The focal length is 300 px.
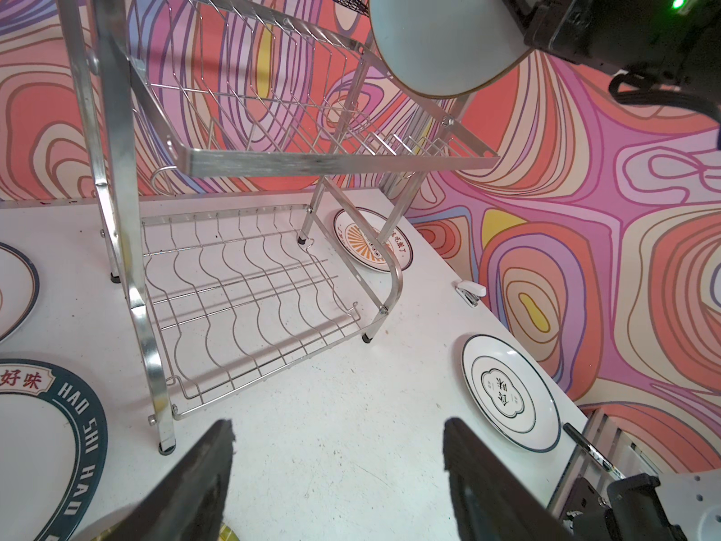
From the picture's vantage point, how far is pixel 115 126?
14.4 cm

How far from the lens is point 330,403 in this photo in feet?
1.388

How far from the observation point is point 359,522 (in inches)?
13.75

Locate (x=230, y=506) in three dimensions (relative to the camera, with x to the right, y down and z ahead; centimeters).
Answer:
(-13.5, 22.7, 30.5)

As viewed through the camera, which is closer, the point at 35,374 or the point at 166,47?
the point at 35,374

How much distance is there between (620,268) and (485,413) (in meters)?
0.376

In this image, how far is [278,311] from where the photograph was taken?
479mm

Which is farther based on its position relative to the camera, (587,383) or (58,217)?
(587,383)

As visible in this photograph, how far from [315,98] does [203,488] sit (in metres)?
0.680

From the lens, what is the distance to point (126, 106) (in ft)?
0.464

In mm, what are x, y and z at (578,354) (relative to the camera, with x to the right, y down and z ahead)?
(465, 167, 691)

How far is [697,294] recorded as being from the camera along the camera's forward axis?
0.549m

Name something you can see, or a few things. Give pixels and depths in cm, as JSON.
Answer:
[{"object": "green-rimmed plate", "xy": [86, 450], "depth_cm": 26.9}]

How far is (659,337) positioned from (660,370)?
0.058 metres

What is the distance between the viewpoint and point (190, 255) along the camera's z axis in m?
0.472

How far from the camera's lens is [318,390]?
427mm

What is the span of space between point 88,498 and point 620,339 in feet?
2.745

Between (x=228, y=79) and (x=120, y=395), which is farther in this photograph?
(x=228, y=79)
